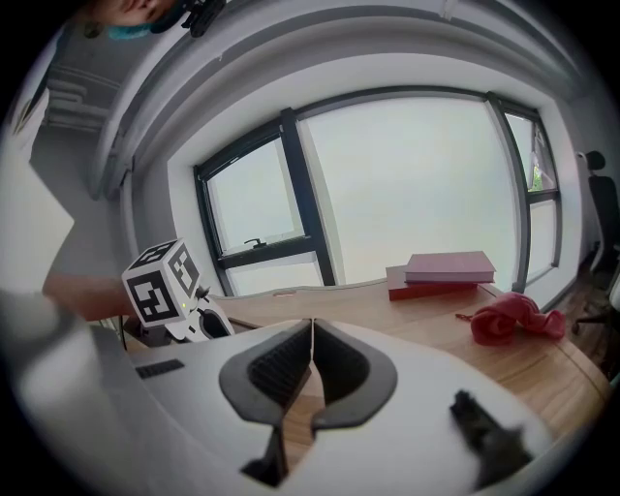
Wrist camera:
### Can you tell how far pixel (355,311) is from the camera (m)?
0.371

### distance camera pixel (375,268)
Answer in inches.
36.1

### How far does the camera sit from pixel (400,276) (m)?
0.413

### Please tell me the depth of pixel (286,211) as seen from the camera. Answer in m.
0.991

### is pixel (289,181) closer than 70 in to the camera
yes

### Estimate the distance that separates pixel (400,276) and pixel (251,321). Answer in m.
0.511

